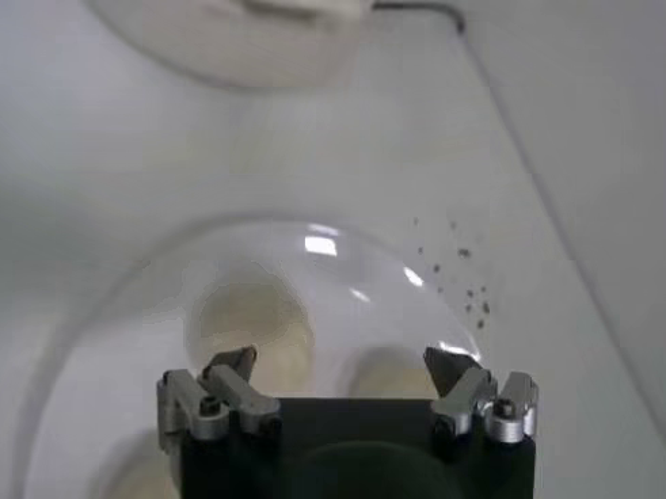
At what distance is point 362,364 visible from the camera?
332 mm

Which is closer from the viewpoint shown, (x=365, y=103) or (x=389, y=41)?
(x=365, y=103)

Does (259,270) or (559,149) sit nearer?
(259,270)

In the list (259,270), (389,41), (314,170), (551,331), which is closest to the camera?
(259,270)

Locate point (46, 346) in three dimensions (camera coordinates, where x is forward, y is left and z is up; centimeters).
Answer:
(26.1, 17.2, -5.8)

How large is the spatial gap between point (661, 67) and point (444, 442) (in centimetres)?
42.9

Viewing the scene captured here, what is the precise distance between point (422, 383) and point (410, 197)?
16.4 centimetres

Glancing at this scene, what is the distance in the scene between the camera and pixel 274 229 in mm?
329

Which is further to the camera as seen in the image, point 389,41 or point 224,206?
point 389,41

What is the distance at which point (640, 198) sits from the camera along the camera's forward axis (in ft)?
1.404

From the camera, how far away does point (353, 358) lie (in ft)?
1.086

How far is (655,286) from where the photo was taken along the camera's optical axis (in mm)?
424

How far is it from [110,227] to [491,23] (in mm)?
487

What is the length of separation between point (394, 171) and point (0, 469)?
0.353 metres

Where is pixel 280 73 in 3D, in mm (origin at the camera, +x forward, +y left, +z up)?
(398, 48, 158)

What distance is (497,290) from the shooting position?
1.343ft

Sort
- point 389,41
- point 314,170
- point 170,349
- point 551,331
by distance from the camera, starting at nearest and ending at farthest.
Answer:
1. point 170,349
2. point 314,170
3. point 551,331
4. point 389,41

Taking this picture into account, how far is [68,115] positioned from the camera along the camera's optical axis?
0.314 metres

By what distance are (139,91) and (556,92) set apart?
0.431 metres

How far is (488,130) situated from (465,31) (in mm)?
131

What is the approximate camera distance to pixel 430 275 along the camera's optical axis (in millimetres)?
385

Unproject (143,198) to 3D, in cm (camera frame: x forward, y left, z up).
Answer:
(31.5, 13.7, 3.7)

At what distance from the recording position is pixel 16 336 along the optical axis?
25.8 centimetres
